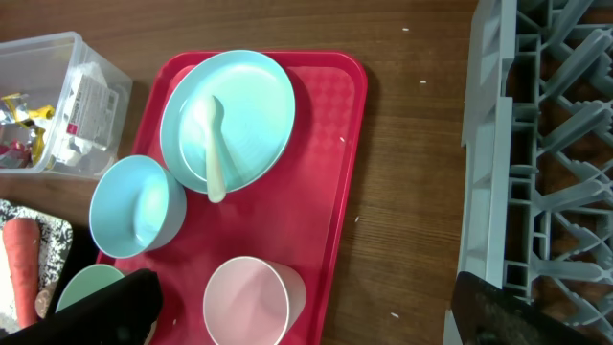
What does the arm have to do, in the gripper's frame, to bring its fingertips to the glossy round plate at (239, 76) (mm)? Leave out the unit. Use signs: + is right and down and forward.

-85, -17, 346

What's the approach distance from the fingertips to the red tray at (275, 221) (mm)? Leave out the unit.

217

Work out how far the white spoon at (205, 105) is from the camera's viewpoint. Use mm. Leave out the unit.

405

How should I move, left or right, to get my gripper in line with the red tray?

left

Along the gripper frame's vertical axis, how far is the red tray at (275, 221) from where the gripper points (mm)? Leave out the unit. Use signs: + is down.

122

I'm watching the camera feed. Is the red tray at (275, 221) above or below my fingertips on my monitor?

above

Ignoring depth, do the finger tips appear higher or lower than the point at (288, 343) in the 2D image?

higher

